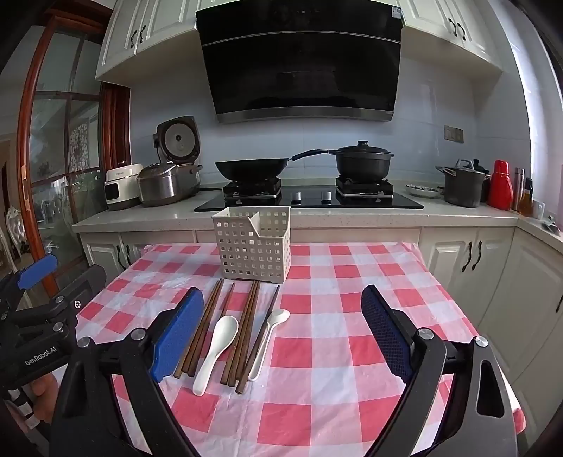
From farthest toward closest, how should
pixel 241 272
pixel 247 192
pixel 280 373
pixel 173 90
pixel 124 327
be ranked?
pixel 173 90
pixel 247 192
pixel 241 272
pixel 124 327
pixel 280 373

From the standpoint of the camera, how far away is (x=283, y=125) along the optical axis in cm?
107.6

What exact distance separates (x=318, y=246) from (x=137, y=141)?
139.0 cm

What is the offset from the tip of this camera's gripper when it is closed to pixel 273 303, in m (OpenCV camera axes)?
(-0.018, 0.096, 0.264)

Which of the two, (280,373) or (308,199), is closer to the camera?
(280,373)

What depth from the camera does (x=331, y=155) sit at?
1.116m

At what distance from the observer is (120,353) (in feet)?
0.176

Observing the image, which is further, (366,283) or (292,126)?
(292,126)

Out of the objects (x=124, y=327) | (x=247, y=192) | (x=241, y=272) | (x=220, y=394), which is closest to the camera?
(x=220, y=394)

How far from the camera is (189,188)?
3.245 ft

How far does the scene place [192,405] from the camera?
188 millimetres

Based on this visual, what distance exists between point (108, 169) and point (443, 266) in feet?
6.312

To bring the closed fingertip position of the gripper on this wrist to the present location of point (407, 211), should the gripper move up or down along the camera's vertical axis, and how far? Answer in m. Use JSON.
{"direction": "up", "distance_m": 0.104}

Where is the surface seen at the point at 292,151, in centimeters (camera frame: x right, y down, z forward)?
(5.5, -44.1, 112.4)

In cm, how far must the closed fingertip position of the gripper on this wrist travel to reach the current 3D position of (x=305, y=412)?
18.2

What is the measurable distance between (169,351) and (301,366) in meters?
0.239

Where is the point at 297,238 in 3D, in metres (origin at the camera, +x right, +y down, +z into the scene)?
(0.043, 0.017, 0.651)

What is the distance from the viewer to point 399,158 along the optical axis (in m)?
1.078

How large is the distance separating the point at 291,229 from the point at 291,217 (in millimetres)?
43

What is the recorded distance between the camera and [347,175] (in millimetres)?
820

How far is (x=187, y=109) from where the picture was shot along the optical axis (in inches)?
42.00

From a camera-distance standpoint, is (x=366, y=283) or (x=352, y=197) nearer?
(x=366, y=283)

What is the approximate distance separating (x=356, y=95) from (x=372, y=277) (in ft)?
2.873

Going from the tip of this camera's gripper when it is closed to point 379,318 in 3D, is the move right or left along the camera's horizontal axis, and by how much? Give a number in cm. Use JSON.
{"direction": "right", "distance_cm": 4.4}

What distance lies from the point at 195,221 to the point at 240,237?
288mm

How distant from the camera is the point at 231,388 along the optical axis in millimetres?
220

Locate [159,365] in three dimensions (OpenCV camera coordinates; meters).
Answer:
(-0.046, 0.049, 0.060)
